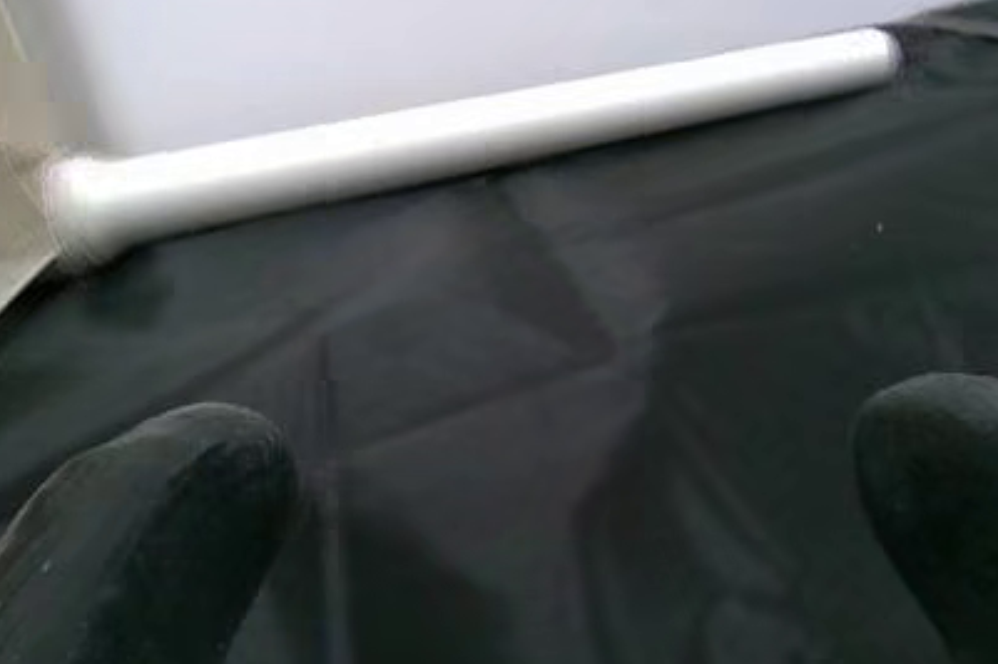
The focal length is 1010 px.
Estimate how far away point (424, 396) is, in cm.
29.3
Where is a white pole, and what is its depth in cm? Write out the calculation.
Pixel: (113, 205)
Endpoints: (51, 217), (874, 30)
Apparent span = √((874 - 51)² + (217 - 30)²) = 844 px
Real span ≈ 42.0 cm
Depth = focal length · real span / apparent span = 1010 · 42.0 / 844 = 50.3 cm
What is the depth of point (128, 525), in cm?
7.3
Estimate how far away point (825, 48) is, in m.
0.53
